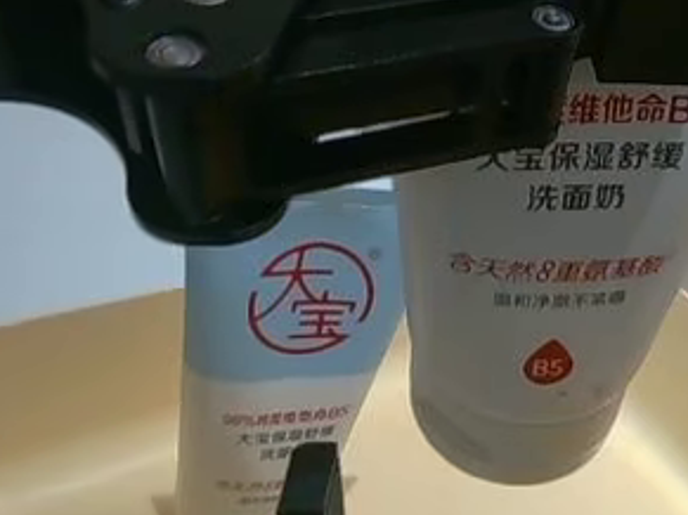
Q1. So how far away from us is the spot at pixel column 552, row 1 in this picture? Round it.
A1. The spot at pixel column 552, row 1 sits about 10 cm away.

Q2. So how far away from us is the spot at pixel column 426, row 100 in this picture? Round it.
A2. The spot at pixel column 426, row 100 sits about 10 cm away.

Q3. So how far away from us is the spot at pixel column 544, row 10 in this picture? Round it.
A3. The spot at pixel column 544, row 10 sits about 10 cm away.

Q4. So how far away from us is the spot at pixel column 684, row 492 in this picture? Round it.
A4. The spot at pixel column 684, row 492 sits about 44 cm away.

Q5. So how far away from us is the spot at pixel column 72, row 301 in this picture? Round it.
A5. The spot at pixel column 72, row 301 sits about 46 cm away.

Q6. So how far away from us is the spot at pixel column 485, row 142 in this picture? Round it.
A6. The spot at pixel column 485, row 142 sits about 11 cm away.

